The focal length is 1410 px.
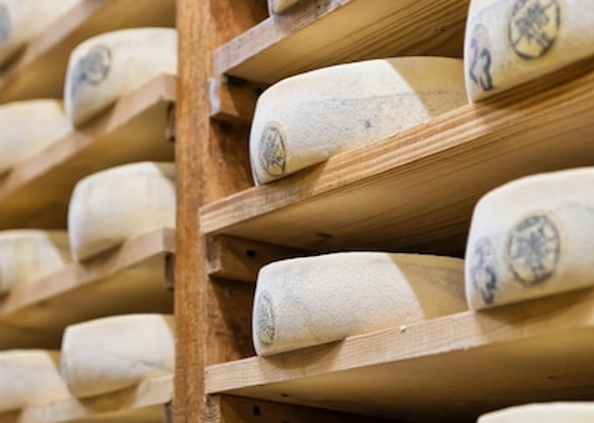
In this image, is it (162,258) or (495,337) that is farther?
(162,258)

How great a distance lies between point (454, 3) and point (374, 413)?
0.44m

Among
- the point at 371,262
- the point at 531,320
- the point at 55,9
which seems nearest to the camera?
the point at 531,320

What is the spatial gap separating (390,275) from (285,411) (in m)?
0.29

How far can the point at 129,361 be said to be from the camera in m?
1.59

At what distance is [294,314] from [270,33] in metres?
0.31

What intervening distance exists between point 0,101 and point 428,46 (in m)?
0.90

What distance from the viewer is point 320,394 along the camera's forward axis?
1.36 meters

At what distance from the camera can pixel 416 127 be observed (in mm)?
1173

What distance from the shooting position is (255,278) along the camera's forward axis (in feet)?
4.83

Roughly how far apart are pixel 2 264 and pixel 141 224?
36 centimetres

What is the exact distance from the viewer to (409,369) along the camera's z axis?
119cm

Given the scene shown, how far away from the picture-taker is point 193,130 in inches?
60.1

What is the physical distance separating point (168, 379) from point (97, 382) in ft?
0.44

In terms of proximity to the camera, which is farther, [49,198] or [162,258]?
[49,198]

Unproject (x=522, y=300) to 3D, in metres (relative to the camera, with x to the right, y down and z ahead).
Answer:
(0.16, 0.06, 1.02)

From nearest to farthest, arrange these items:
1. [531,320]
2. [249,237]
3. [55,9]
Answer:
[531,320]
[249,237]
[55,9]

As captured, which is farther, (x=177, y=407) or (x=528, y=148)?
(x=177, y=407)

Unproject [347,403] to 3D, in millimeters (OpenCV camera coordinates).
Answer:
(50, 191, 1410)

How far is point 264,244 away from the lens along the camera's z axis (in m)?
1.48

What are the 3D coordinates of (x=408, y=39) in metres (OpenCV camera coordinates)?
(0.11, -0.17, 1.40)

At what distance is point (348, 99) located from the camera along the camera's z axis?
126 cm

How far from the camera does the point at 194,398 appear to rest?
4.77 feet
